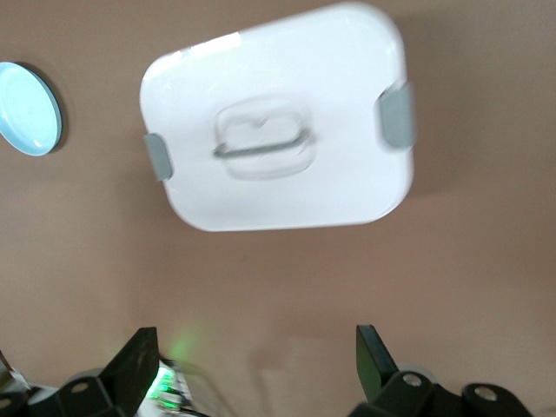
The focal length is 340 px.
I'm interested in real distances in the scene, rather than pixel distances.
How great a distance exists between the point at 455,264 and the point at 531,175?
0.175m

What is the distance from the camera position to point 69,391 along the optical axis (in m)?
0.101

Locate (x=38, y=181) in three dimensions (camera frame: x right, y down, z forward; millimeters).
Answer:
(-556, -66, 767)

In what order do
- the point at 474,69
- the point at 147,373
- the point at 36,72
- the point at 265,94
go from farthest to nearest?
1. the point at 36,72
2. the point at 474,69
3. the point at 265,94
4. the point at 147,373

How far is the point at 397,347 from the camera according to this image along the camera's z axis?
64.9 cm

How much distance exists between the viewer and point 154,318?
2.714 ft

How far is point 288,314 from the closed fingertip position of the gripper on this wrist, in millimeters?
557

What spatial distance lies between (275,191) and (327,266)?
257 millimetres

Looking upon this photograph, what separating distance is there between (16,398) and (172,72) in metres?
0.383

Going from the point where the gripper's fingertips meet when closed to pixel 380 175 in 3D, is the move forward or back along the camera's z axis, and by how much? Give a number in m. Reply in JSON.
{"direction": "forward", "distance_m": 0.220}

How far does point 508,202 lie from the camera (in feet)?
1.621

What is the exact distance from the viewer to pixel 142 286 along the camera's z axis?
794 millimetres

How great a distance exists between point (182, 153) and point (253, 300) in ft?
1.256

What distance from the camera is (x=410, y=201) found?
53.8 centimetres

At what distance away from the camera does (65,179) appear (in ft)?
2.424

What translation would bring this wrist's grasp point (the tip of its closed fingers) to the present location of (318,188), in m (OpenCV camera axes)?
(0.058, -0.086, 0.245)

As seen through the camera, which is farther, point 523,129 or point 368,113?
point 523,129

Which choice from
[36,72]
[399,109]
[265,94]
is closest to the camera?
[399,109]

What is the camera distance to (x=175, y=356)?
860mm

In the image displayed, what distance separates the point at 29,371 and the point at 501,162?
147.3 centimetres

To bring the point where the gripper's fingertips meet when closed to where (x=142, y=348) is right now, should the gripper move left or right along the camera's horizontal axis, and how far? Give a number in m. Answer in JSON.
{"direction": "left", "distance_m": 0.043}

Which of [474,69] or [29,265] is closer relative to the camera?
[474,69]

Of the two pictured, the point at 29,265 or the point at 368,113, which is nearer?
the point at 368,113

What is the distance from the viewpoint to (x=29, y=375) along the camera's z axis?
1139mm

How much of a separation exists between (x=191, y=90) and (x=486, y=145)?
41.1 centimetres

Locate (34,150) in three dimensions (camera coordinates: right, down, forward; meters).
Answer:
(-0.531, -0.128, 0.720)

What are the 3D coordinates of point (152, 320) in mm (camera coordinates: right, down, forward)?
(-316, 274, 830)
